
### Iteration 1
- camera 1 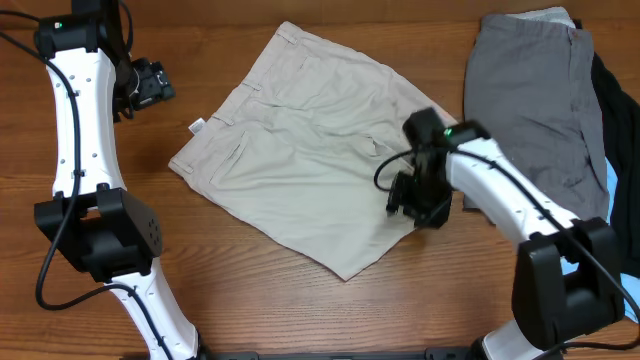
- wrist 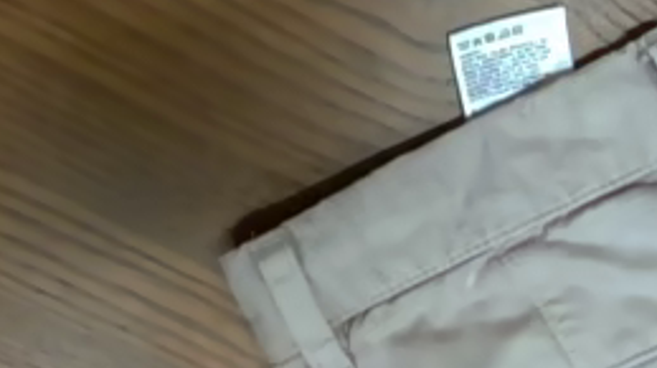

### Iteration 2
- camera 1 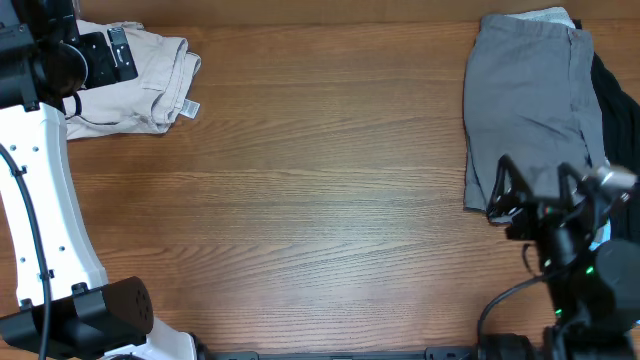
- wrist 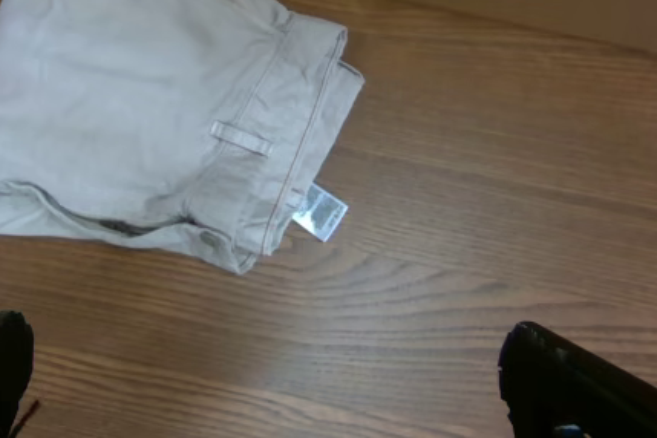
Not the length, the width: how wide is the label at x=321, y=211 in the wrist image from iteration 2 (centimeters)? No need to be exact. 4
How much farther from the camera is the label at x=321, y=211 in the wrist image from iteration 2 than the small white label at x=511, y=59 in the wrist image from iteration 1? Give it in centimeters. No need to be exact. 17
